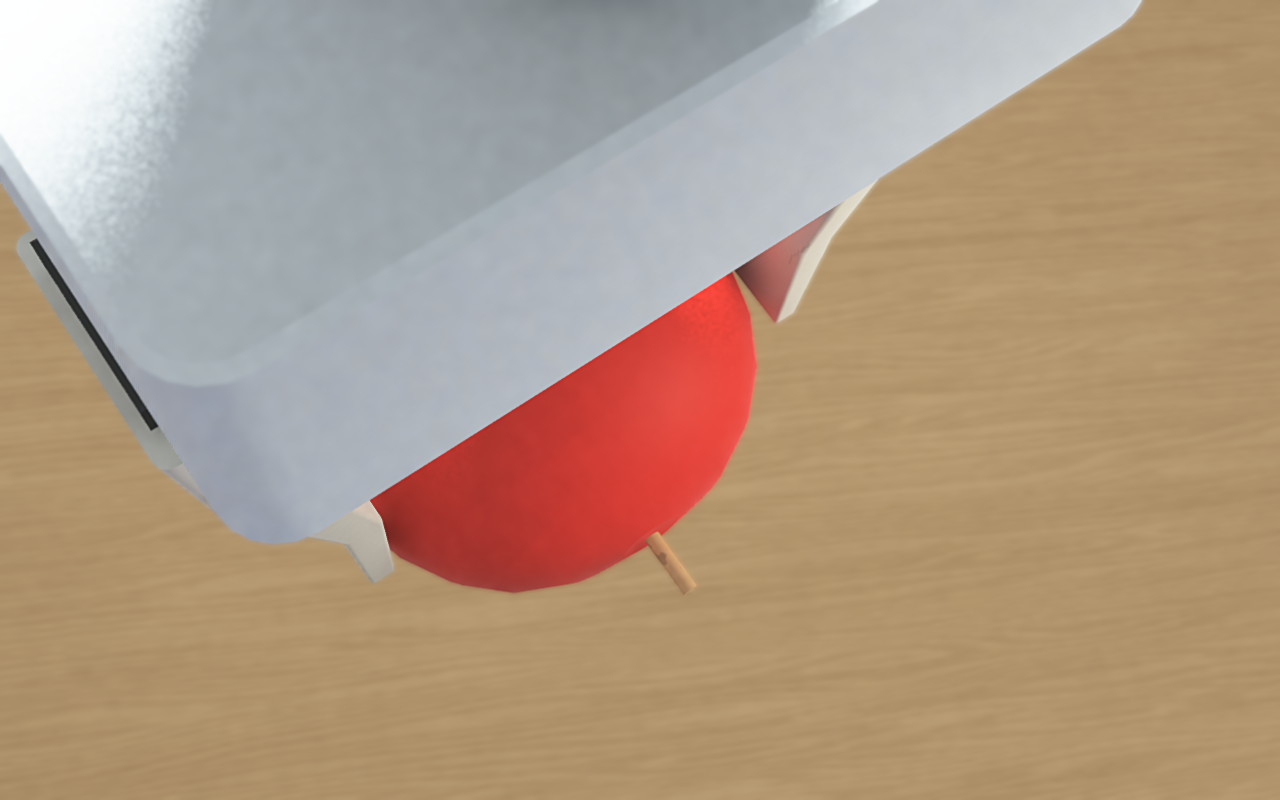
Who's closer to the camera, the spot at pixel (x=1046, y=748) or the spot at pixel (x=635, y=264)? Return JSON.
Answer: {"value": "spot at pixel (x=635, y=264)"}
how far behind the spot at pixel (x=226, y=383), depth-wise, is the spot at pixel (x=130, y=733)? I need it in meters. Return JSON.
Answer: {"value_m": 1.338}
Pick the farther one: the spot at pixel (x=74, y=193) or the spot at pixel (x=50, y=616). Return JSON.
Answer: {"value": "spot at pixel (x=50, y=616)"}
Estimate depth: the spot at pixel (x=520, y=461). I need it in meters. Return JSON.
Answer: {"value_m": 0.231}
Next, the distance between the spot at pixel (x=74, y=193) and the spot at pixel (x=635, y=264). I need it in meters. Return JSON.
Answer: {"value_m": 0.046}
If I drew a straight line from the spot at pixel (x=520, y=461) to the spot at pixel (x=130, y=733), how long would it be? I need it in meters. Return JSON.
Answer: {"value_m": 1.317}
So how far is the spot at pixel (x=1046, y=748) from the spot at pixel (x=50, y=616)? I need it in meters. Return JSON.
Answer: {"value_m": 0.903}
